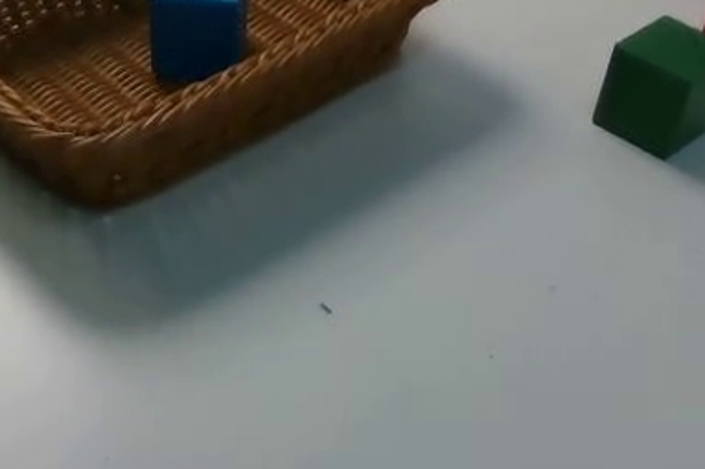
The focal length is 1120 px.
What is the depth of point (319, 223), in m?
0.591
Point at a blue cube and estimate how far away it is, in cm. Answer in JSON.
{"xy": [197, 10], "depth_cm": 61.9}
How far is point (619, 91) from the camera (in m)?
0.627
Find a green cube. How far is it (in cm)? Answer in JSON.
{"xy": [665, 83], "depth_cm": 60.5}
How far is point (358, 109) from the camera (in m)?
0.659
